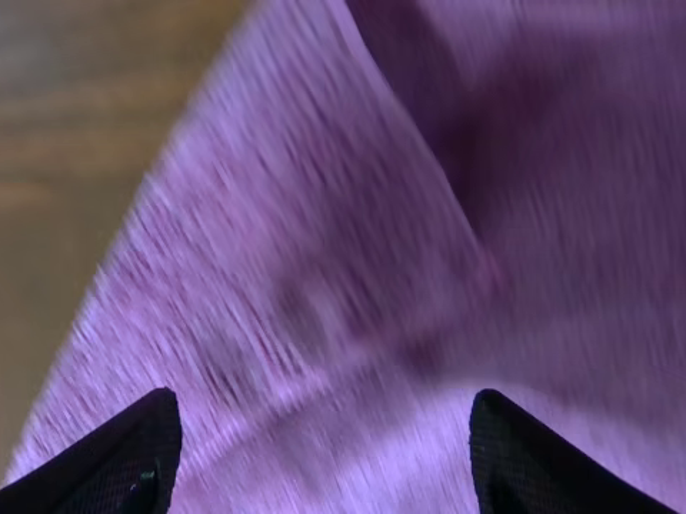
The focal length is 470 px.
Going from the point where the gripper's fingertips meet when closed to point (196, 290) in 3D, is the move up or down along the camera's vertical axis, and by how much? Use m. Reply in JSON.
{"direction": "up", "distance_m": 0.024}

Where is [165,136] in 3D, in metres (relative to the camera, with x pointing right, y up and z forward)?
(-0.055, 0.037, 0.139)

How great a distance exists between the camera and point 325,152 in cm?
12.3

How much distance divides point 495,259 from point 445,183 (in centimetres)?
2.2

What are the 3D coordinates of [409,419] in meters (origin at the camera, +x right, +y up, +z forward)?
(0.017, -0.042, 0.120)

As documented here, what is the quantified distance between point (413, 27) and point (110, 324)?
12.7 cm

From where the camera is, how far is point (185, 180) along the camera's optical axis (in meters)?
0.135

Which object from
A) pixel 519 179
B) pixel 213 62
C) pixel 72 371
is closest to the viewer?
pixel 519 179

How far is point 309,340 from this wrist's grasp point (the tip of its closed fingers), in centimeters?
3.5

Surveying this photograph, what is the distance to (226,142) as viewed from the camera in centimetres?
13.0

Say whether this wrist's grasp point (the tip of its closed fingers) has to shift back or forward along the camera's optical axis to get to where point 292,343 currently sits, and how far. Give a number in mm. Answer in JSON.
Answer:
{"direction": "forward", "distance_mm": 35}

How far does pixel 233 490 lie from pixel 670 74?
0.153m

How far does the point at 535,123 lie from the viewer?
109mm

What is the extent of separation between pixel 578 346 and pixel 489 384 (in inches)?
0.88

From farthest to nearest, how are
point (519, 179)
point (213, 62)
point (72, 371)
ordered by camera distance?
point (72, 371) → point (213, 62) → point (519, 179)

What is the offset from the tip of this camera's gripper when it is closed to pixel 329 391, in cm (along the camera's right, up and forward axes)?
(0.1, -0.2, 3.2)

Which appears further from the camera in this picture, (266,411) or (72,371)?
(72,371)

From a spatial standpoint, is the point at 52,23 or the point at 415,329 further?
the point at 52,23

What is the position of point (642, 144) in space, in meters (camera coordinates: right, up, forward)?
(0.065, 0.024, 0.103)

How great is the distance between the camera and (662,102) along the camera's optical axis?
0.102 metres

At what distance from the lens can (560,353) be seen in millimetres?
112

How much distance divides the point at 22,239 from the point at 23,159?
0.094 feet

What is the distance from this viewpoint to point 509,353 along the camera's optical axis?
0.115 metres

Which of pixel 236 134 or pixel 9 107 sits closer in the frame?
pixel 236 134

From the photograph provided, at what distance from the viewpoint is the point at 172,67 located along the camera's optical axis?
0.137 m

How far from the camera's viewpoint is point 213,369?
13.8 cm

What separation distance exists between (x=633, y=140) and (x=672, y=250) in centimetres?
2.5
